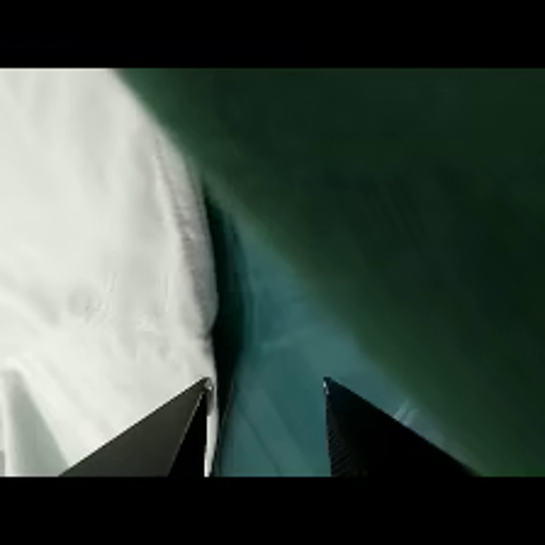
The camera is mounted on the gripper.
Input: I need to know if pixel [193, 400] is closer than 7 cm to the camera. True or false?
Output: false
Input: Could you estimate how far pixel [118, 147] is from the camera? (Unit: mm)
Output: 217 mm
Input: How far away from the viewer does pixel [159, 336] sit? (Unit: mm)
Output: 253 mm
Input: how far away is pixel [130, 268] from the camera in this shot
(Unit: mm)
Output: 243 mm
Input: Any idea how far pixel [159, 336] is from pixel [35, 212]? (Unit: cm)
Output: 8.4 cm
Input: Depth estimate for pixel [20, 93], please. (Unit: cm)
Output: 23.4 cm
